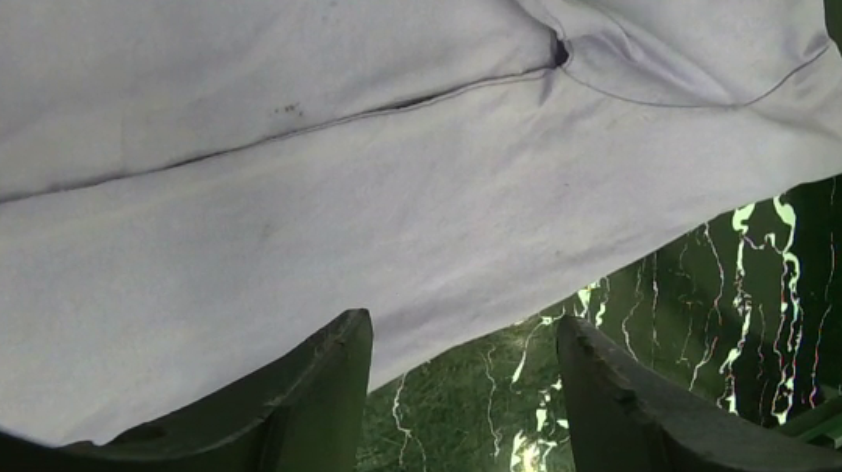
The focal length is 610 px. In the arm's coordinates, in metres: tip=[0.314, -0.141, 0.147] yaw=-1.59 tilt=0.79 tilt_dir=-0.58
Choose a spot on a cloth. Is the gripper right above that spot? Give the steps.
Cloth: pixel (276, 100)
Where the gripper would land: (317, 230)
Error right in the image ≈ -0.015 m
Error up in the image ≈ 0.055 m
Image right, in the arm's axes = (cos(yaw), sin(yaw)) = (cos(-1.59), sin(-1.59)) = (-0.019, -1.000)
Image up, in the arm's axes = (-sin(yaw), cos(yaw)) = (1.000, -0.019)
Move = error right · image right + error up · image up = -0.015 · (-0.019, -1.000) + 0.055 · (1.000, -0.019) = (0.055, 0.014) m
Goal = tip + move = (0.314, -0.141) + (0.055, 0.014) = (0.369, -0.127) m
Distance to move = √(0.055² + 0.014²) = 0.057 m
Lined up (within 0.02 m)? 0.057 ≥ 0.02, so no
